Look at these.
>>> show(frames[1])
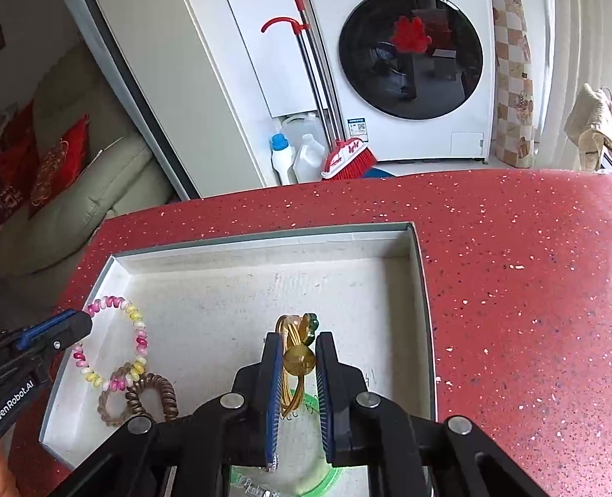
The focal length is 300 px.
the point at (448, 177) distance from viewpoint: 27.6 centimetres
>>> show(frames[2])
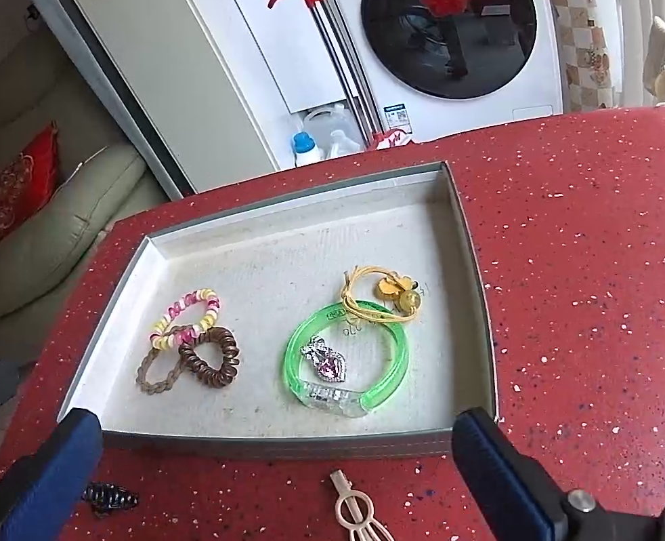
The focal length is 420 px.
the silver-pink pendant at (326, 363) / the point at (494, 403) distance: 10.5 centimetres
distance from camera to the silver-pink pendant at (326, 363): 24.3 centimetres
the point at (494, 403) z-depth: 17.2 centimetres
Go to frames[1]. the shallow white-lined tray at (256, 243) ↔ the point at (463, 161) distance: 117.4 centimetres
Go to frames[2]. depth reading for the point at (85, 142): 117.8 centimetres
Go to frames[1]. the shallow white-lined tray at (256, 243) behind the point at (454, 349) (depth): 6.5 centimetres
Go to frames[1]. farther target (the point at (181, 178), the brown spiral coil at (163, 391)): the point at (181, 178)
